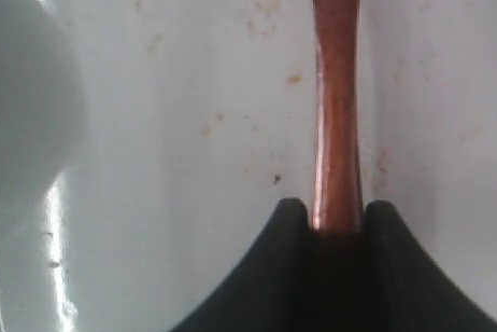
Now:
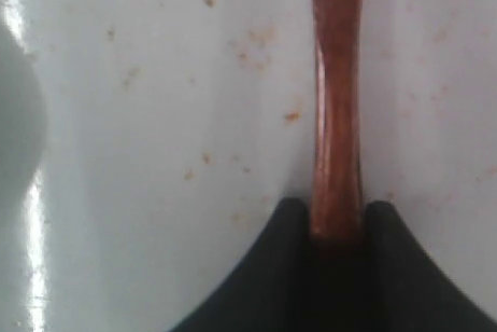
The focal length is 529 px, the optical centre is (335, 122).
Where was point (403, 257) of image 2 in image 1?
on the gripper
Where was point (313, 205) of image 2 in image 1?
moved
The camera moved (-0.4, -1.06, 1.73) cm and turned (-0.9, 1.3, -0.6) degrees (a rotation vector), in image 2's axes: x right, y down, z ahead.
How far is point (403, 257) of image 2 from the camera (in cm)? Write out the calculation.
Match in image 1: it moves with the camera, so can't triangulate
Depth by eye ≈ 9.2 cm
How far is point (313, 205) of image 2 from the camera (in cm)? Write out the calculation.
Match in image 1: it moved, so can't triangulate
Depth by eye ≈ 10.3 cm
